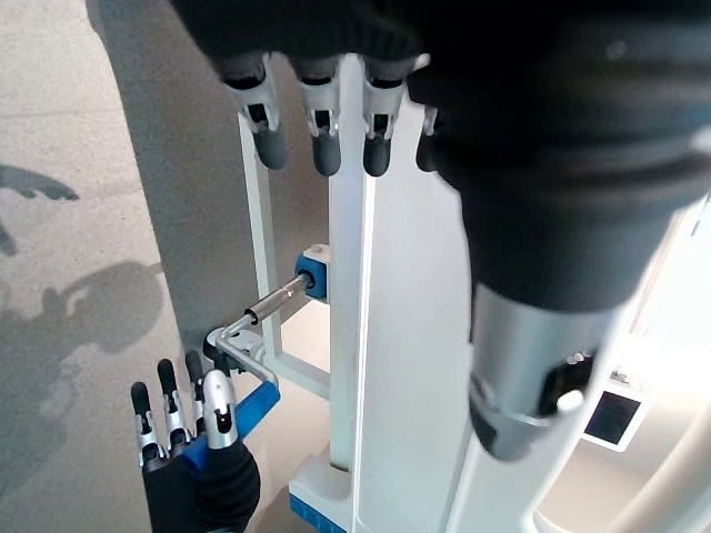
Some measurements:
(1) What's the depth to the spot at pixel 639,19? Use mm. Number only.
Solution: 42
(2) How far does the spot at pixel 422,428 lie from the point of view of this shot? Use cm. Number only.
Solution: 37.0
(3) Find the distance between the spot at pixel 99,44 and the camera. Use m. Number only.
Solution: 0.499
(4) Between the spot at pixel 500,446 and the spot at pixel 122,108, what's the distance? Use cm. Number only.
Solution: 70.1
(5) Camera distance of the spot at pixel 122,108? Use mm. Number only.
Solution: 550
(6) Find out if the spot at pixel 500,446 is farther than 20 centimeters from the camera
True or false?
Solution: false
